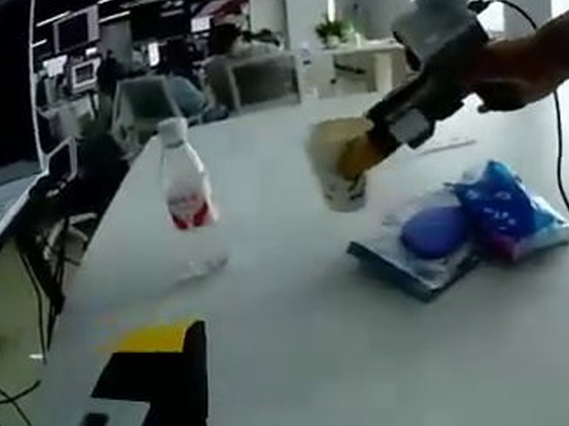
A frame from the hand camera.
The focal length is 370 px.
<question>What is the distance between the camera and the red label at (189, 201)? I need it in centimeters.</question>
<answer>38.8 cm.</answer>
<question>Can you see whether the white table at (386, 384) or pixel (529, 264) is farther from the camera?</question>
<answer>Pixel (529, 264).</answer>
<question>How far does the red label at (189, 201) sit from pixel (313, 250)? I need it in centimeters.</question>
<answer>15.6 cm.</answer>
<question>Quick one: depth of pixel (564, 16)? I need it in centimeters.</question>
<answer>20.4 cm.</answer>
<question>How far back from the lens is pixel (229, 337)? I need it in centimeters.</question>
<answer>34.0 cm.</answer>
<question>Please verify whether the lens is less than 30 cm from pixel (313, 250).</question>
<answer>No.</answer>
